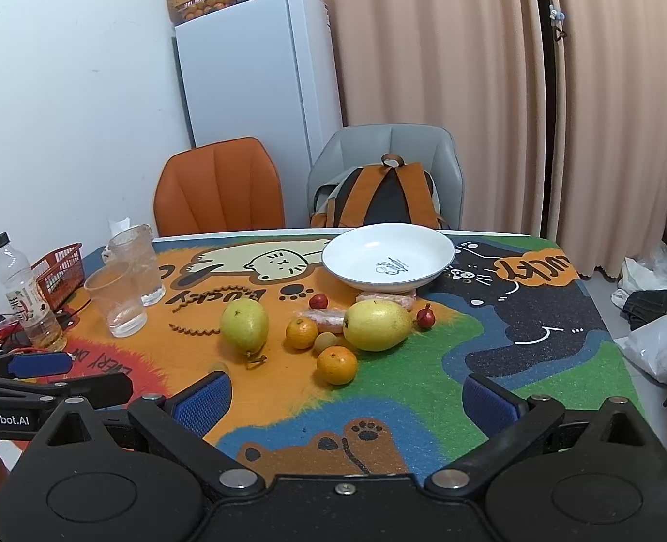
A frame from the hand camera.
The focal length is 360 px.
Prompt: What distance is point x=577, y=81 from the camera at?
Response: ~120.0 cm.

Prompt: Between point x=577, y=81 and point x=501, y=441, how far is it?
Response: ~180.9 cm.

Prompt: depth of point x=519, y=322
Response: ~42.5 cm.

Prompt: Distance of point x=501, y=441 from the lens?
Response: ~6.6 cm.

Prompt: What is the distance between the camera and point x=386, y=286?
Response: ~47.9 cm.

Prompt: How far off is point x=220, y=279 from whoever took this picture?
Response: ~63.0 cm.

Prompt: Judging from the image, how far is point x=422, y=364 from point x=220, y=279?
Response: ~39.7 cm.

Prompt: Is the gap between the camera and point x=422, y=364 smaller than 20 cm? Reply YES or NO.
Response: NO.

